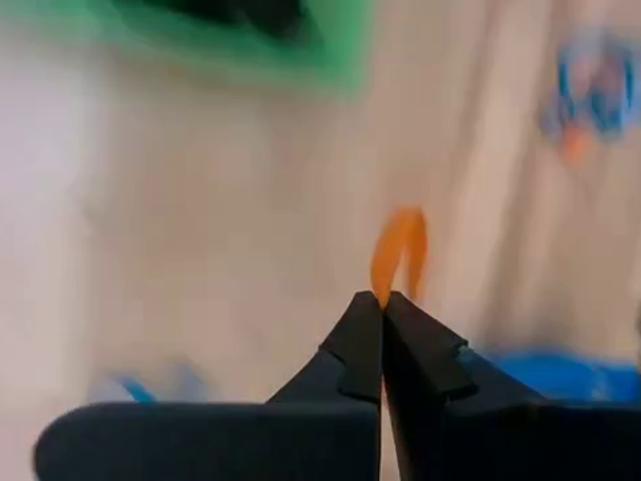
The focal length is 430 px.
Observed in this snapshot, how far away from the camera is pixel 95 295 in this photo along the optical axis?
0.204 metres

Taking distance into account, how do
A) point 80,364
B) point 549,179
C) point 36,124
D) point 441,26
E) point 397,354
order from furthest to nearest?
point 549,179 → point 441,26 → point 80,364 → point 36,124 → point 397,354

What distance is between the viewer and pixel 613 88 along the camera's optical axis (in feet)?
0.939

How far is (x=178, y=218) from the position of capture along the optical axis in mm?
210

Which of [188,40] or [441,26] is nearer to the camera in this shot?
[188,40]

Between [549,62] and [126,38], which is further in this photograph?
[549,62]

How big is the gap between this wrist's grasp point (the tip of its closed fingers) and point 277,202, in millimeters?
127

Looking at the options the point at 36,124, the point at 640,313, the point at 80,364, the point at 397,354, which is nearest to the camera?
the point at 397,354

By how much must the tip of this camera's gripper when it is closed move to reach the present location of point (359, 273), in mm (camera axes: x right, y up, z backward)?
(8, 1, -139)

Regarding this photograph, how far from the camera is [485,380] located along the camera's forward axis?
0.206ft

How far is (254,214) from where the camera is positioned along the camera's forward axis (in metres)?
0.221

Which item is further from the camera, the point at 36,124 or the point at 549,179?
the point at 549,179

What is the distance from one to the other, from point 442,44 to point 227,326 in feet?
0.635

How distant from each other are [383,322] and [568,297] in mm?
280

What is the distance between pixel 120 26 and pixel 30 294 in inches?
4.84

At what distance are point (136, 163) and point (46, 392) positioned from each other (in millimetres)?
115

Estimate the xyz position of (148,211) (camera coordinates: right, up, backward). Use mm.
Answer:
(-80, 13, -205)

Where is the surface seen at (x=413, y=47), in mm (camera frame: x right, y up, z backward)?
(51, 105, -233)

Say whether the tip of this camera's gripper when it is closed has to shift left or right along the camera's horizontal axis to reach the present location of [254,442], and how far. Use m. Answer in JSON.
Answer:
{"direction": "left", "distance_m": 0.020}

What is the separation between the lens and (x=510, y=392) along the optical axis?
0.059 m

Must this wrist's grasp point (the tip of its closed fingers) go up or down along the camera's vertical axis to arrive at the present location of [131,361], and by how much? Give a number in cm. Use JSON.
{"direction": "down", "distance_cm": 3.9}

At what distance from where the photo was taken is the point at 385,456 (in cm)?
27.8

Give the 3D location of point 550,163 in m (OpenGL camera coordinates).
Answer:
(0.153, 0.051, -0.280)

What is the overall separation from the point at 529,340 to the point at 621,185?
0.436 ft

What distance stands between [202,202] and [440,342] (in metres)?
0.161

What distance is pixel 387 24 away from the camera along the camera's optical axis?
22.6 centimetres

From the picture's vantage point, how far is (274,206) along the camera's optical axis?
0.224m
